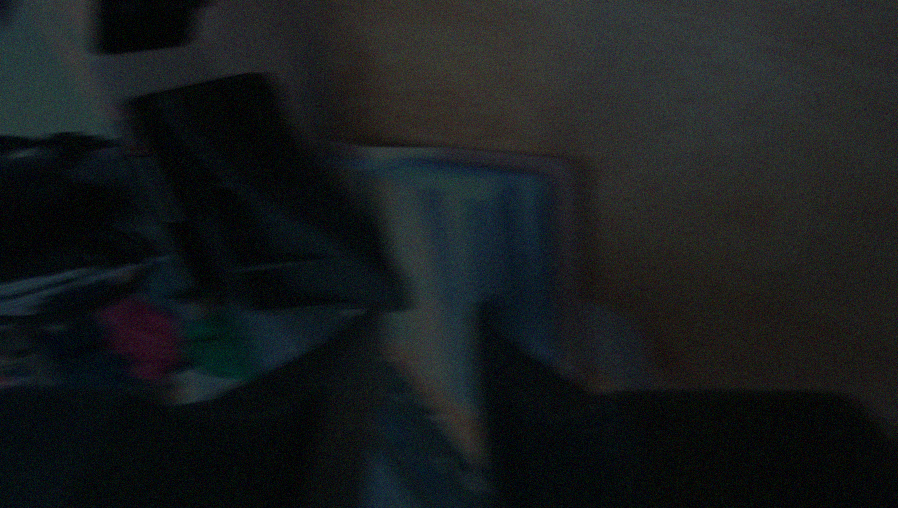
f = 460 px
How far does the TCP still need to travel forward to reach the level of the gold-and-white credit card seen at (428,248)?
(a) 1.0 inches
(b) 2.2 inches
a
